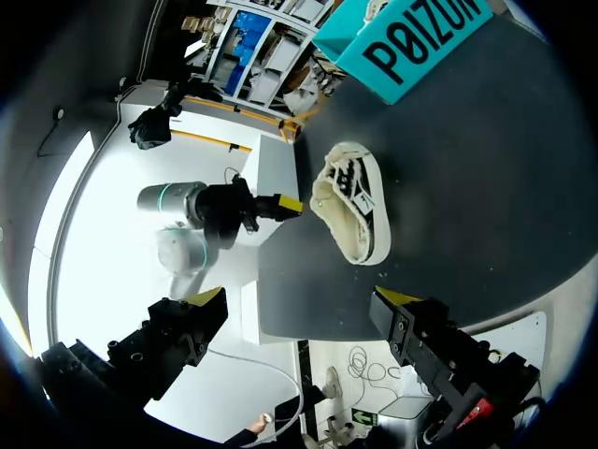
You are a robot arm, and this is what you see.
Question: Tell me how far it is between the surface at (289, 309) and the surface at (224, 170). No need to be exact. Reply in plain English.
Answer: The Euclidean distance from the surface at (289, 309) to the surface at (224, 170) measures 1.7 meters.

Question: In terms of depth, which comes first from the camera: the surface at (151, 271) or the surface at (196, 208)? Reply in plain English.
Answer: Of the surface at (151, 271) and the surface at (196, 208), nearest the camera position is the surface at (196, 208).

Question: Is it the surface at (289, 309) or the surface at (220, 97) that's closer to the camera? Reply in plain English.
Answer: Depth-wise, of the surface at (289, 309) and the surface at (220, 97), the nearer is the surface at (289, 309).

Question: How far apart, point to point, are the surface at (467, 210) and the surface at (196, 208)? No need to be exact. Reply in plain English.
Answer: The surface at (196, 208) lies at a distance from the surface at (467, 210) of about 0.4 meters.

